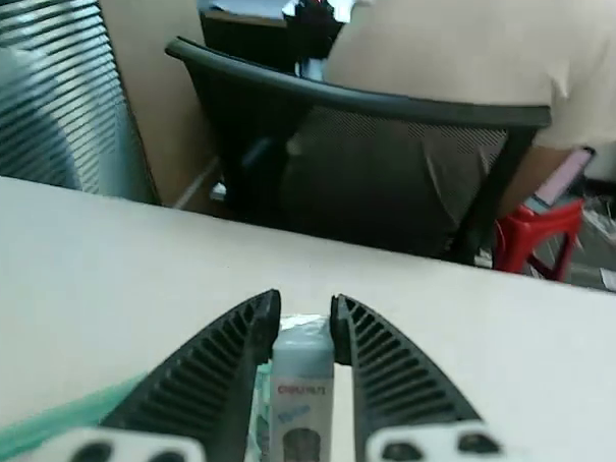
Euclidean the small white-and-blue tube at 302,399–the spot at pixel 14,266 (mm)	500
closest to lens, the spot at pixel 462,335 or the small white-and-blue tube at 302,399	small white-and-blue tube at 302,399
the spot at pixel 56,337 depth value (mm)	443
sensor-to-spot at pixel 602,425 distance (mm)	413
